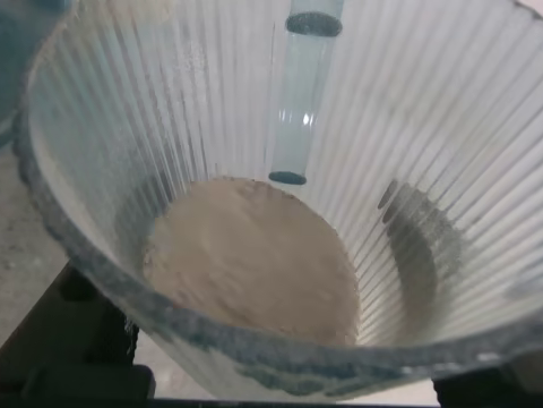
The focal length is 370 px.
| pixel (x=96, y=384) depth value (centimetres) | 5.9 |
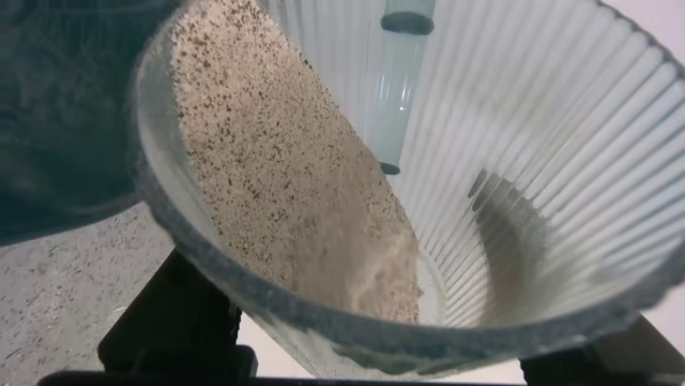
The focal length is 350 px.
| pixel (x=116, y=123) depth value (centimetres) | 11.7 |
